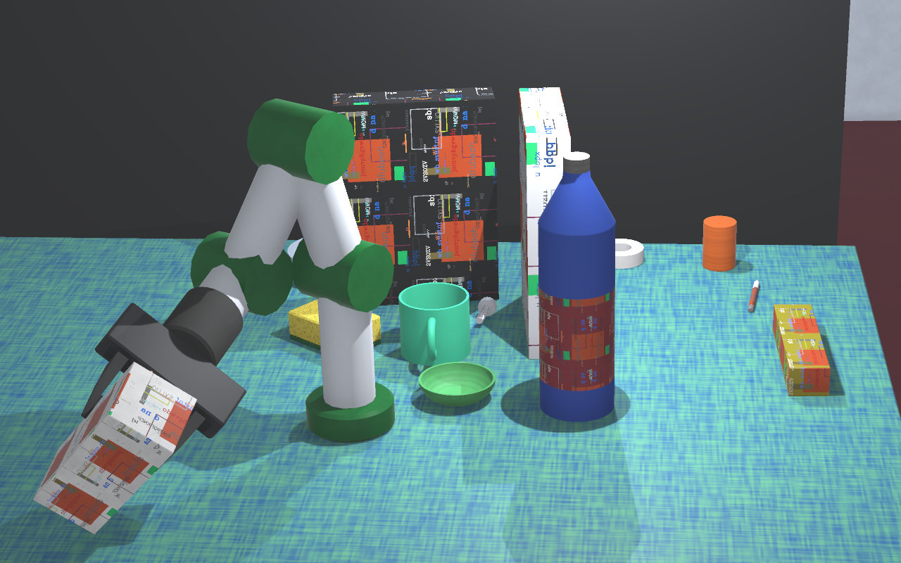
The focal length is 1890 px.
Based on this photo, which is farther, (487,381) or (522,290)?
(522,290)

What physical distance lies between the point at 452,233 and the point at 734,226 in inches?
15.61

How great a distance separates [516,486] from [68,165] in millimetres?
1334

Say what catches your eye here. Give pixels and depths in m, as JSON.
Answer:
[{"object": "bolt", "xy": [486, 309], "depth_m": 2.462}]

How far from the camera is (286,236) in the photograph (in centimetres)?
207.5

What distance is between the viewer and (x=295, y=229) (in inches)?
122.62

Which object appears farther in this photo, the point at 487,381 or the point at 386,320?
the point at 386,320

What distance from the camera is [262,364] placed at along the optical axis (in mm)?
2361

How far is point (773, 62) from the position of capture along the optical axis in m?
2.926

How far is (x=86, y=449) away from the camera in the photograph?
1853mm

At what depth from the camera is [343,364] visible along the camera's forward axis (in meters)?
2.142

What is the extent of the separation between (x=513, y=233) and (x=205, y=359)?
1146 mm

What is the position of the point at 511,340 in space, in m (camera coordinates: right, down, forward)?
(0.078, 0.075, 2.408)

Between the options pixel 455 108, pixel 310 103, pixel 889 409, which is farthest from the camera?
pixel 310 103

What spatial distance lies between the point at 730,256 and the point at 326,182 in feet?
2.568

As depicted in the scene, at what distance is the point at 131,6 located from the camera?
2993 millimetres

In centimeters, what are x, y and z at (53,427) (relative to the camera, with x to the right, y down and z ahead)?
(-46.7, 17.2, 221.7)

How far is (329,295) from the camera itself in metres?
2.102
